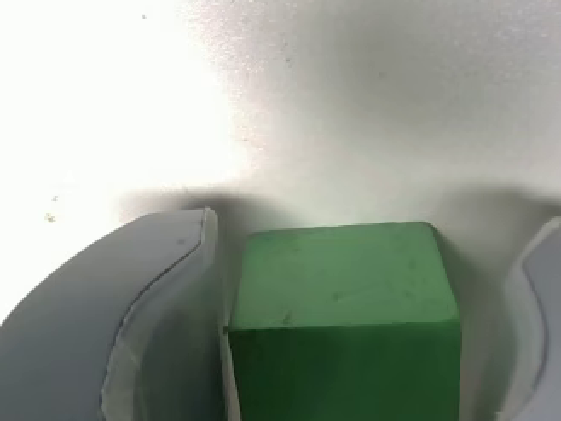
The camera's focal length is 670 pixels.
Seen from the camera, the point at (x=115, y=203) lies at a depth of 15 cm.
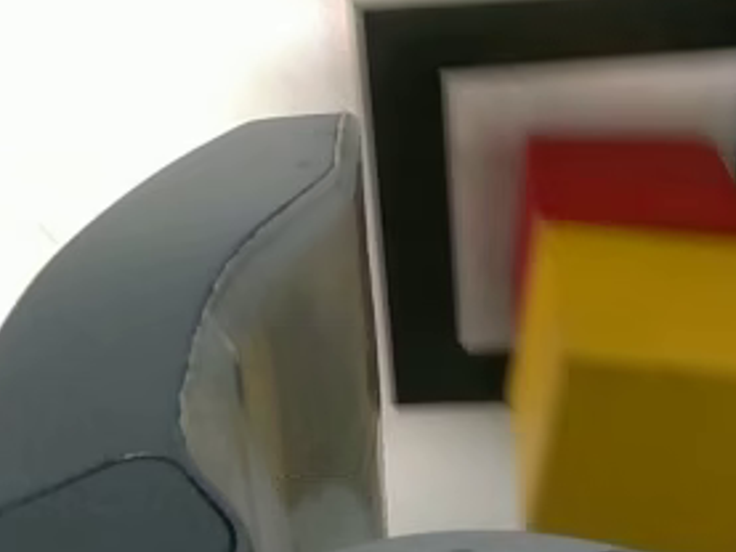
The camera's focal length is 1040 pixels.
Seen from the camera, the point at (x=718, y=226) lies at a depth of 19 cm.
